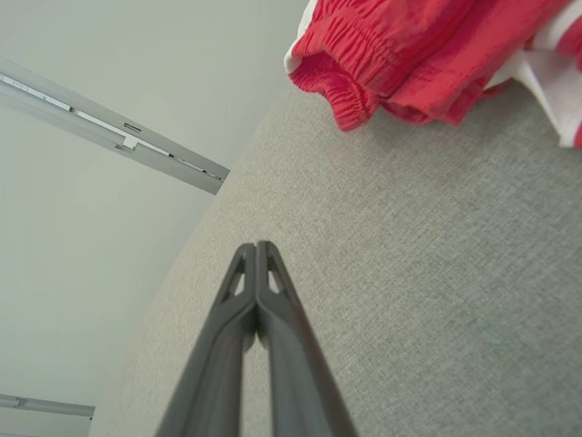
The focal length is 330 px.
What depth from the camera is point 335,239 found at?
8.44 inches

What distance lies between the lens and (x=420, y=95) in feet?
0.47

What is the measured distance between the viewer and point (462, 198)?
16.2 centimetres

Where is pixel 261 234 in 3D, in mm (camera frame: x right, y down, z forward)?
(-25, 14, 286)

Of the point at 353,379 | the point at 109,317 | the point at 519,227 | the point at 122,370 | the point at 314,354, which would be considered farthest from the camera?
the point at 109,317

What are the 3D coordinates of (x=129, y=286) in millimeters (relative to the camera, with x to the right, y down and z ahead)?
(-447, 191, 866)

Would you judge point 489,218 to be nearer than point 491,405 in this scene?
No

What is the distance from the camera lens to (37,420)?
39.20 inches

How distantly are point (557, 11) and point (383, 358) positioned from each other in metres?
0.15

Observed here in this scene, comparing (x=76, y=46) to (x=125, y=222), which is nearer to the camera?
(x=76, y=46)

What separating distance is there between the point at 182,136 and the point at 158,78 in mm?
125

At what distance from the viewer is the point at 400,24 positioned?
13.5 centimetres

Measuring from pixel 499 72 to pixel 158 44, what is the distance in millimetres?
620

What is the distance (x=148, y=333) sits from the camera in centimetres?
44.6

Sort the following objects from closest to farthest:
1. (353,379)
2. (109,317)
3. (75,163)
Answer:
1. (353,379)
2. (75,163)
3. (109,317)

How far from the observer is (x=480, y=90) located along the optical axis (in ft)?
0.48

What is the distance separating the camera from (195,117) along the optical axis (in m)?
0.69

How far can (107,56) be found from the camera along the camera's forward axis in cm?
57.9

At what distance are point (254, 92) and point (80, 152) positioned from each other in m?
0.39

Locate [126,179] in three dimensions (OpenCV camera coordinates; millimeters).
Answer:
(-371, -88, 712)

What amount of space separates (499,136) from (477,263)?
0.191ft

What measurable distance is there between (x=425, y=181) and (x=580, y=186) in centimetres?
6.1

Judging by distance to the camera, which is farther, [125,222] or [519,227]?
[125,222]
